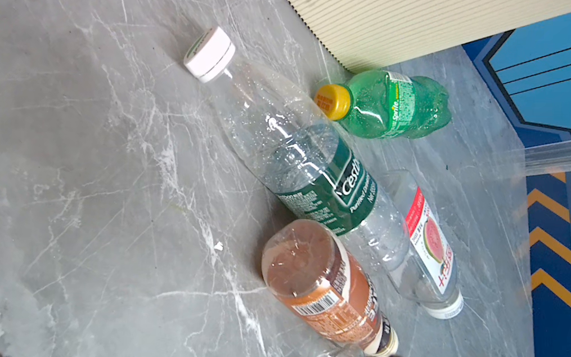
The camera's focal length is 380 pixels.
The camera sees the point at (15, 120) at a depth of 17.3 cm.
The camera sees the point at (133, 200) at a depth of 22.1 cm.
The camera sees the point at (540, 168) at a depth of 96.3 cm.
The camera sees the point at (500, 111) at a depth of 84.7 cm.
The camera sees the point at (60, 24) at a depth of 19.7 cm.
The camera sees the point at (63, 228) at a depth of 18.7 cm.
